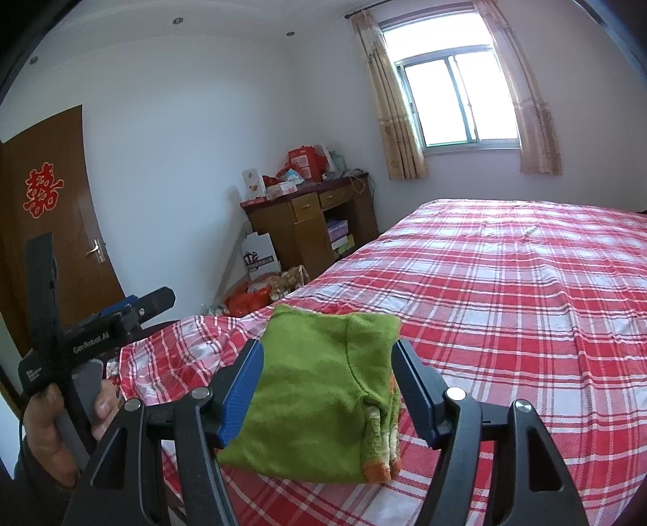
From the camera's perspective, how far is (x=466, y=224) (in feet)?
2.561

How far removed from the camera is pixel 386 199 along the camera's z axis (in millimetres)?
2262

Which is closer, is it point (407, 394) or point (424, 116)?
point (407, 394)

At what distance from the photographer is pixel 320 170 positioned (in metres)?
2.174

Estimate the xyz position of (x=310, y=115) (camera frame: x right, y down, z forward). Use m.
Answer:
(-0.159, -1.765, 2.278)

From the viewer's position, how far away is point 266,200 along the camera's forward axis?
164.4 cm

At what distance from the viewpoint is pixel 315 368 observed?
0.995ft

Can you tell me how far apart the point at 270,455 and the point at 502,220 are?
980 millimetres

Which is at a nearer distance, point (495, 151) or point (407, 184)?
point (495, 151)

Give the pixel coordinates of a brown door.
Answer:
(49, 227)

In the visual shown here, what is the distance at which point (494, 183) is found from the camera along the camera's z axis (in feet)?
5.169

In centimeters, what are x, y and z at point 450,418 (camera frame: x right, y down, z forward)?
(4.4, 5.0, 7.0)

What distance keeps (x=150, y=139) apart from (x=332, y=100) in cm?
177.0

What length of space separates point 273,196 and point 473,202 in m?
1.253

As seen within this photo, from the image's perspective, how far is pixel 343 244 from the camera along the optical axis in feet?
6.991

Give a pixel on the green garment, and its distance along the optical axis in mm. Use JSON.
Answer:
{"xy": [320, 389], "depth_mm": 267}

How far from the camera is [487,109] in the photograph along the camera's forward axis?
136.7 cm

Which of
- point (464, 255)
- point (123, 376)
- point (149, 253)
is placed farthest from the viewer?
point (149, 253)

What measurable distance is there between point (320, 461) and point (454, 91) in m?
2.438
